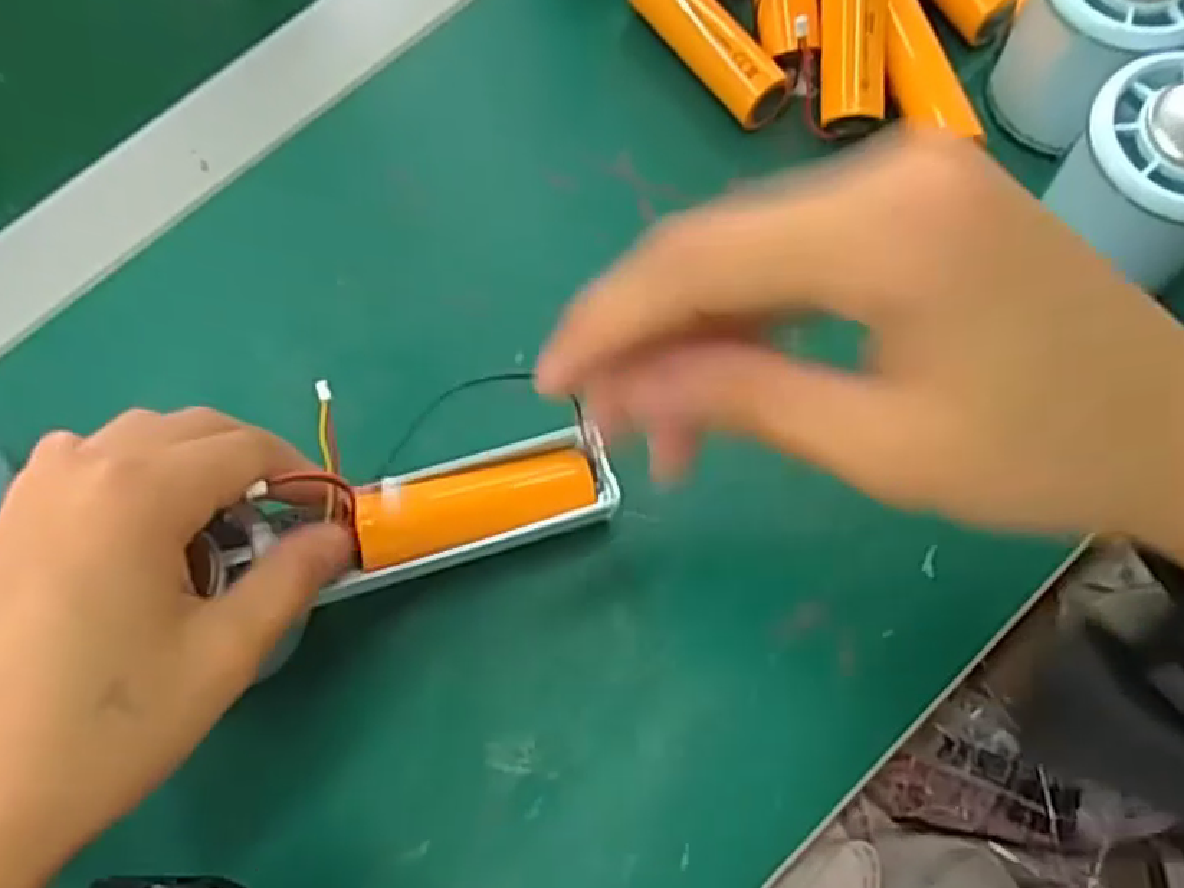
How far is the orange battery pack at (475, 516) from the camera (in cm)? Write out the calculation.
Endpoints: (357, 533), (591, 470)
Actual size ~ 7.0 cm
Apparent size = sqrt((591 - 357)**2 + (533 - 470)**2) = 242 px
Focal length ~ 950 px
Depth = focal length * actual size / apparent size = 950 * 7.0 / 242 = 27.5 cm
